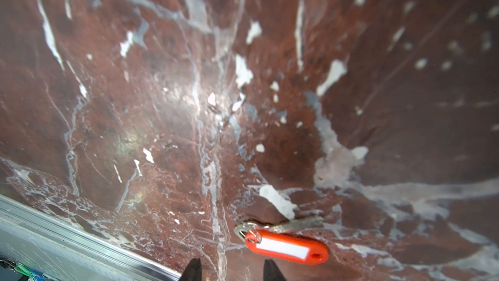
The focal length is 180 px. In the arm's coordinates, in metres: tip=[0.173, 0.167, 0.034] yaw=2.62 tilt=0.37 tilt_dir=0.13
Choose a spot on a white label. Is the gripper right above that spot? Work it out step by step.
White label: pixel (270, 245)
Spot straight below the gripper: (240, 221)
Offset right in the image: about 0.020 m
Offset up in the image: about -0.009 m
Image right, in the arm's axes = (cos(yaw), sin(yaw)) = (cos(2.62), sin(2.62)) = (-0.867, 0.498)
Image up, in the arm's axes = (-sin(yaw), cos(yaw)) = (-0.498, -0.867)
Move = offset right * image right + offset up * image up = 0.020 * (-0.867, 0.498) + (-0.009) * (-0.498, -0.867) = (-0.013, 0.018) m
Goal = tip + move = (0.173, 0.167) + (-0.013, 0.018) = (0.160, 0.185) m
Distance to move = sqrt((-0.013)^2 + 0.018^2) = 0.022 m
Lined up (within 0.02 m)? 0.022 >= 0.02, so no
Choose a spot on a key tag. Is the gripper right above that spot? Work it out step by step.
Key tag: pixel (301, 249)
Spot straight below the gripper: (240, 221)
Offset right in the image: about 0.038 m
Offset up in the image: about -0.006 m
Image right, in the arm's axes = (cos(yaw), sin(yaw)) = (cos(2.62), sin(2.62)) = (-0.867, 0.498)
Image up, in the arm's axes = (-sin(yaw), cos(yaw)) = (-0.498, -0.867)
Move = offset right * image right + offset up * image up = 0.038 * (-0.867, 0.498) + (-0.006) * (-0.498, -0.867) = (-0.030, 0.024) m
Goal = tip + move = (0.173, 0.167) + (-0.030, 0.024) = (0.143, 0.191) m
Distance to move = sqrt((-0.030)^2 + 0.024^2) = 0.038 m
Lined up (within 0.02 m)? 0.038 >= 0.02, so no
